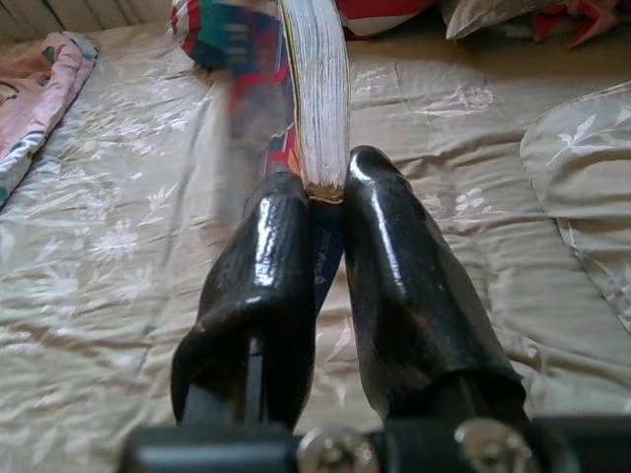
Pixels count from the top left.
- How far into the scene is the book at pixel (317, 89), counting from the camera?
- 3.3 in
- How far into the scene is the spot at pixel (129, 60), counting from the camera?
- 42.5 in
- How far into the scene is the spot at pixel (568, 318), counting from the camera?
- 16.9 in
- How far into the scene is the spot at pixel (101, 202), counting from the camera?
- 27.7 in
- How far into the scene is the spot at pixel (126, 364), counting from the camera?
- 19.0 in
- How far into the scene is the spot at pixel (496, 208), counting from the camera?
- 21.8 in
